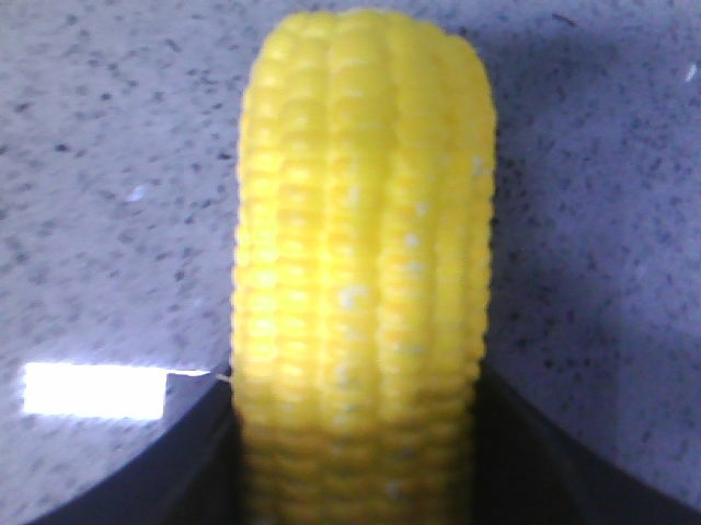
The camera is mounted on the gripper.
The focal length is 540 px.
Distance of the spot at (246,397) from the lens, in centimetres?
It's about 8.8 centimetres away.
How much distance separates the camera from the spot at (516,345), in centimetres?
It's roughly 13.7 centimetres from the lens.
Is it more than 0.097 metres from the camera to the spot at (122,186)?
Yes
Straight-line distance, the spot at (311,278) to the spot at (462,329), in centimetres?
Around 2.7 centimetres.
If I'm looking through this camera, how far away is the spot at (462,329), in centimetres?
About 9.1 centimetres.
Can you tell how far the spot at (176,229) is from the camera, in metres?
Close to 0.137 metres.
